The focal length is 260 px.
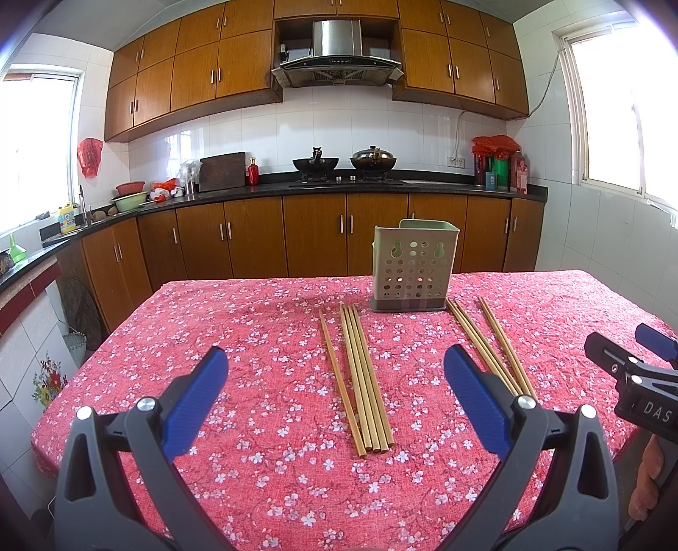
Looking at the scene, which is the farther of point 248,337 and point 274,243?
point 274,243

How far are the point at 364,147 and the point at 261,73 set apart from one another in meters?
0.958

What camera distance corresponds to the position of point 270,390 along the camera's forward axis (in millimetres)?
256

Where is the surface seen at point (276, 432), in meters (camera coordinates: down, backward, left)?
(0.144, -0.205, 0.056)

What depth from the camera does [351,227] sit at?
150.1 cm

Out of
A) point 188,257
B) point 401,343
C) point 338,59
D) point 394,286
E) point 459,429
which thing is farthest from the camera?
point 188,257

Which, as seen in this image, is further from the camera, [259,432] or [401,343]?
[401,343]

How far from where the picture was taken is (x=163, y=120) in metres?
1.428

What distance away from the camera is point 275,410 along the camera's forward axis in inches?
9.13

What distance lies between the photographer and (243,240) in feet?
4.952

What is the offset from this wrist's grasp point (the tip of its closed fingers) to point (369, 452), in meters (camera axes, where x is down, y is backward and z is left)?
(0.117, -0.056, -0.028)

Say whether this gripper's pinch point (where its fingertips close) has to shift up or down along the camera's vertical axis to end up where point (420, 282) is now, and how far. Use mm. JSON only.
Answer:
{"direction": "up", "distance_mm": 26}

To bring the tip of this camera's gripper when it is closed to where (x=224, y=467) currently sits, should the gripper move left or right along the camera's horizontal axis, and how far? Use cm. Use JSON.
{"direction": "left", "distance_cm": 9.6}

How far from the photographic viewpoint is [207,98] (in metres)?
1.312

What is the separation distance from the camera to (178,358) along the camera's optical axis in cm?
29.1

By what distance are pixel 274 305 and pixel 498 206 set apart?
164.3 cm

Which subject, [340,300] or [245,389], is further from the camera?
[340,300]

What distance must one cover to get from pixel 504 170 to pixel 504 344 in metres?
1.965

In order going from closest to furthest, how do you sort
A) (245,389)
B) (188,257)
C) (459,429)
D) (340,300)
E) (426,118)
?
(459,429)
(245,389)
(340,300)
(188,257)
(426,118)

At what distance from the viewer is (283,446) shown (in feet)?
0.629

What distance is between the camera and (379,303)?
40.8 cm

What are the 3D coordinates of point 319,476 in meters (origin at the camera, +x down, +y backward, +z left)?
(0.161, -0.165, 0.015)

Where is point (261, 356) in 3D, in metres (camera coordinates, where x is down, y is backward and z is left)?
(0.100, -0.309, 0.096)

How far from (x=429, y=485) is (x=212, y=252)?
1.666 meters

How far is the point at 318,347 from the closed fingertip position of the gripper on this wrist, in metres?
0.210

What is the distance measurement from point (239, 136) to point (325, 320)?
1958 millimetres

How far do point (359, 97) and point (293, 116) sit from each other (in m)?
0.538
